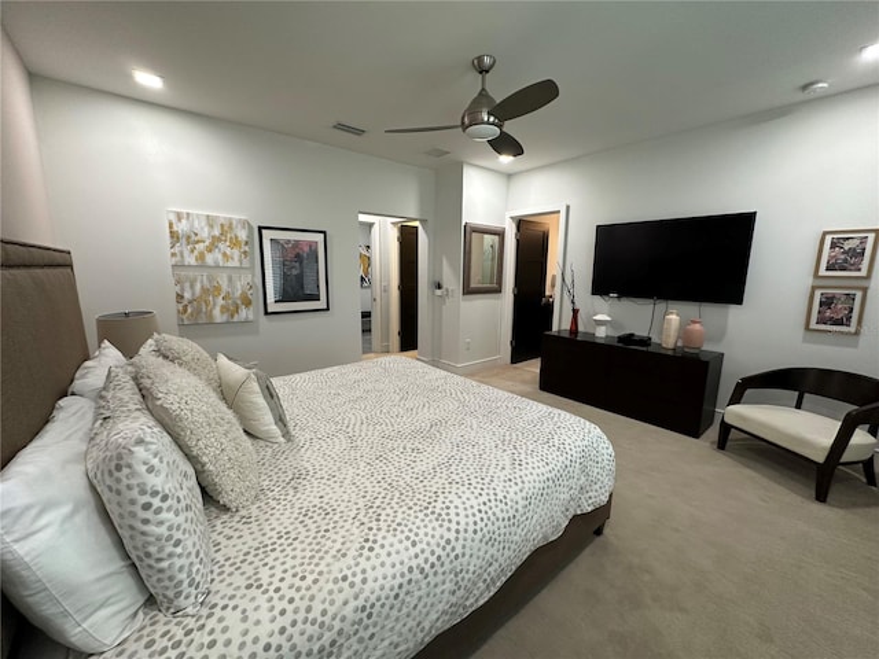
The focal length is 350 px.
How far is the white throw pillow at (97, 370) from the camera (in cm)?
135.4
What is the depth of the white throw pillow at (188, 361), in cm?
149.3
